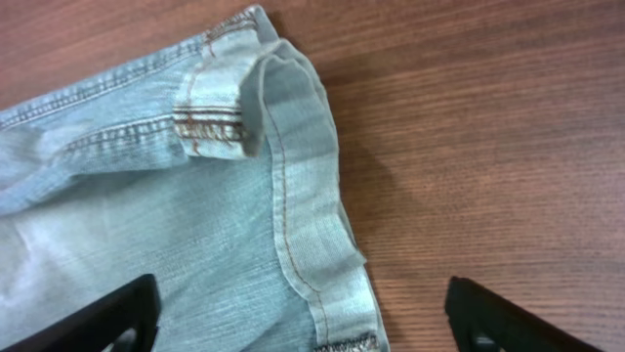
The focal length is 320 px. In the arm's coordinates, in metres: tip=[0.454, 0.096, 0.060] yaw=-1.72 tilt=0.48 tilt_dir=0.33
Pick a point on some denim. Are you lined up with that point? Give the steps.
Denim: at (170, 159)
Going straight down, the gripper lands at: (340, 243)
Error right in the picture ≈ -0.092 m
Error up in the picture ≈ 0.043 m
Picture right, in the arm's axes = (cos(yaw), sin(yaw)) = (cos(-1.72), sin(-1.72)) = (-0.149, -0.989)
Picture up, in the arm's axes = (-sin(yaw), cos(yaw)) = (0.989, -0.149)
Move = error right * picture right + error up * picture up = -0.092 * (-0.149, -0.989) + 0.043 * (0.989, -0.149) = (0.056, 0.085) m
Goal = tip + move = (0.454, 0.096) + (0.056, 0.085) = (0.510, 0.181) m
Distance to move = sqrt(0.056^2 + 0.085^2) = 0.102 m
Lined up (within 0.02 m)? 0.102 >= 0.02, so no
